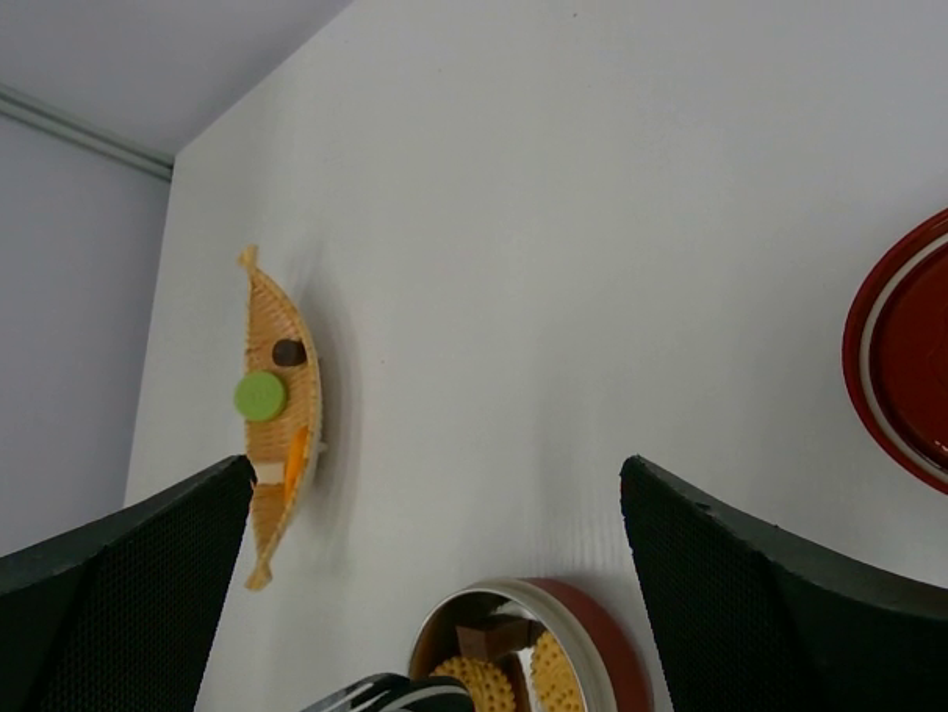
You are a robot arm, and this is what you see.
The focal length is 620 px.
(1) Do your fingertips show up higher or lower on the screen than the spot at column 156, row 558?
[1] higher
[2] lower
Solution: [1]
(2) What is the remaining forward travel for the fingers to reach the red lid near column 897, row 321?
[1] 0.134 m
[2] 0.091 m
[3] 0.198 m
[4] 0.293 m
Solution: [2]
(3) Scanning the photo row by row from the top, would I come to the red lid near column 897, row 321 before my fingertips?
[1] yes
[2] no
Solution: [1]
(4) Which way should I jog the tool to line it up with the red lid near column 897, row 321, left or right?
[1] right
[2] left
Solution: [1]
